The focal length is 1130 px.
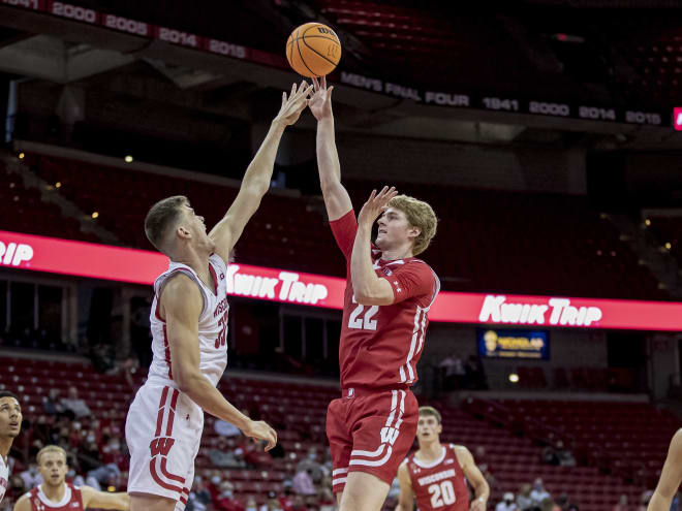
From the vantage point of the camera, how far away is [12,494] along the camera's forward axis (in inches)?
573

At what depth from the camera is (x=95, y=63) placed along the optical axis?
2616 centimetres

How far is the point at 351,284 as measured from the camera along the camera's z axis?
595 cm

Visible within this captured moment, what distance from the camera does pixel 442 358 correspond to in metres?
29.8

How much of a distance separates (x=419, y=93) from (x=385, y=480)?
2173 cm

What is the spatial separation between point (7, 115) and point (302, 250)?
24.8ft

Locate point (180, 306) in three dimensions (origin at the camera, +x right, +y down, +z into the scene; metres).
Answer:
(-0.74, 0.23, 5.22)

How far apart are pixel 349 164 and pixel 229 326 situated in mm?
7181

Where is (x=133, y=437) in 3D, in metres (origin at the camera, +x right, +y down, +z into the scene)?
(-0.97, 0.85, 5.33)

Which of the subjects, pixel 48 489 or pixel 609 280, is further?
pixel 609 280

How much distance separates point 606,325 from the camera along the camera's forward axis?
2778 cm

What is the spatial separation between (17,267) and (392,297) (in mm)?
15892

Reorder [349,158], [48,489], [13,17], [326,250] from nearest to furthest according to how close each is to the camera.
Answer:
1. [48,489]
2. [13,17]
3. [326,250]
4. [349,158]

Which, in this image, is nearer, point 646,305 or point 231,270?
point 231,270

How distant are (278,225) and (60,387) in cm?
872

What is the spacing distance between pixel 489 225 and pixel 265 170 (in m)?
24.3

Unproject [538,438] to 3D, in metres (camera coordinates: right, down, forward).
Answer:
(4.46, 4.12, 25.53)

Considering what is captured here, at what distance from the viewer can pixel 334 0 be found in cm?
2956

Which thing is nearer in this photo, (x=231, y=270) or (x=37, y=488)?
(x=37, y=488)

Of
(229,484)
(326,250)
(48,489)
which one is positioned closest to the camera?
(48,489)

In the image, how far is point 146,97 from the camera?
2844 cm

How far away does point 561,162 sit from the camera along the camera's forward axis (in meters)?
33.5

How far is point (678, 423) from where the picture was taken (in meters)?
27.7
